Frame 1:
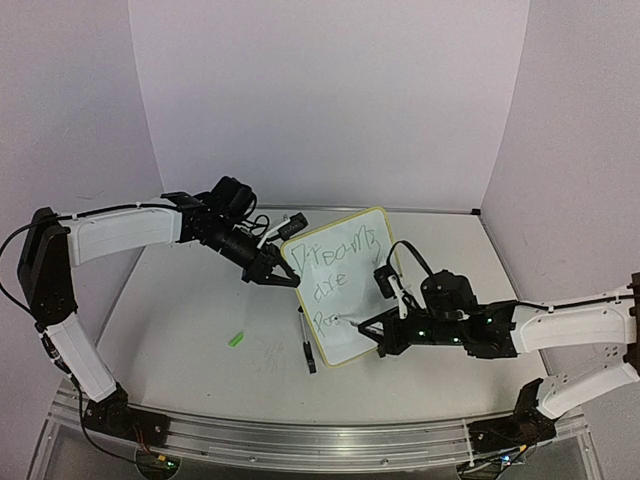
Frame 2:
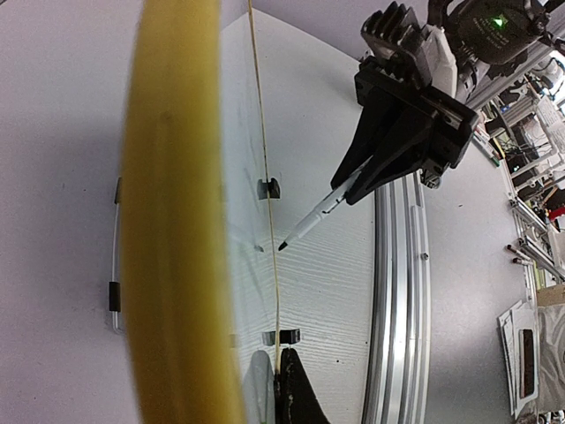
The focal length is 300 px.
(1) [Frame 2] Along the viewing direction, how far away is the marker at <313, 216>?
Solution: 8.1 inches.
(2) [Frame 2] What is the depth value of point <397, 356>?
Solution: 12.5 inches.
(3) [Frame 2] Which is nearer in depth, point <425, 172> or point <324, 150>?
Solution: Point <425, 172>.
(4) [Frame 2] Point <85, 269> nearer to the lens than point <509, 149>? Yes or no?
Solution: Yes.
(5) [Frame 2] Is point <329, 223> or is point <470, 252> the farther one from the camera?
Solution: Point <470, 252>.
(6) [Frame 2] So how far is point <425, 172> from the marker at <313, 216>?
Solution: 4.3 inches.
